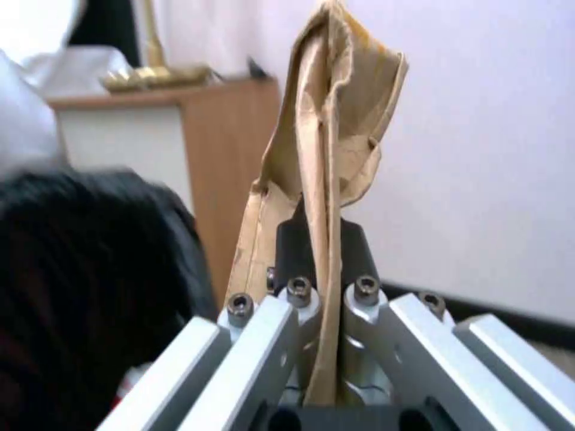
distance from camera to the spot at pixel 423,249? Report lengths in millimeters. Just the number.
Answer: 681
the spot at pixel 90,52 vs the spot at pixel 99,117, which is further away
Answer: spot at pixel 90,52
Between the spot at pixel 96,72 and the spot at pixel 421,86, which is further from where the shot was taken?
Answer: spot at pixel 96,72
